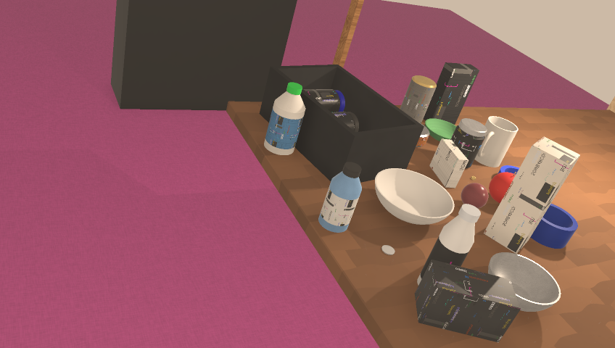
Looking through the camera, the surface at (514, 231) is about 1.039 m away.
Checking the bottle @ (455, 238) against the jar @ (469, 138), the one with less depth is the bottle.
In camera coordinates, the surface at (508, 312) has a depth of 0.798 m.
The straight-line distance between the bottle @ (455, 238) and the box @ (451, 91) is 0.697 m.
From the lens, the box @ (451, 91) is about 1.428 m away.
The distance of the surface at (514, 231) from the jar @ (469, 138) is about 0.285 m.
